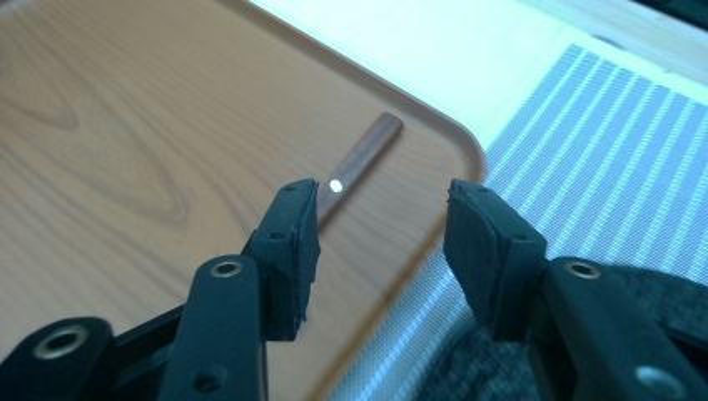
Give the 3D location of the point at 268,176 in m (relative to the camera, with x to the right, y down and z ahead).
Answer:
(-0.050, -0.015, 0.217)

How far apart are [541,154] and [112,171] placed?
26.5 centimetres

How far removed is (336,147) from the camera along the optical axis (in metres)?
0.226

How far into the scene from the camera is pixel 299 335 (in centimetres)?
17.7

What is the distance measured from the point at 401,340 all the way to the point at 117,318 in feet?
0.467

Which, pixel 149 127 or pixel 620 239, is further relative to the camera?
pixel 149 127

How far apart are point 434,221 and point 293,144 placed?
3.88 inches

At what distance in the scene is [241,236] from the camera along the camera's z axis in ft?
0.655

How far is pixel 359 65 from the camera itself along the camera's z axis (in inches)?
9.58

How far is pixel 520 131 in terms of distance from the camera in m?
0.235

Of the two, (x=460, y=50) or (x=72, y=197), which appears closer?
(x=72, y=197)

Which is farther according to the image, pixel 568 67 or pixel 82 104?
pixel 568 67

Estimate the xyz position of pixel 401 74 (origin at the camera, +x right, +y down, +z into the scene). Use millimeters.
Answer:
(35, -90, 257)

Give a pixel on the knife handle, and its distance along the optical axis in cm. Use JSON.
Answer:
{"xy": [364, 157], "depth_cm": 22.2}

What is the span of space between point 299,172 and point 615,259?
183mm

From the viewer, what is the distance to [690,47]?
0.944ft

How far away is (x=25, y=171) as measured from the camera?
0.712 feet

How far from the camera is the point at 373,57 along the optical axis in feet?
0.869
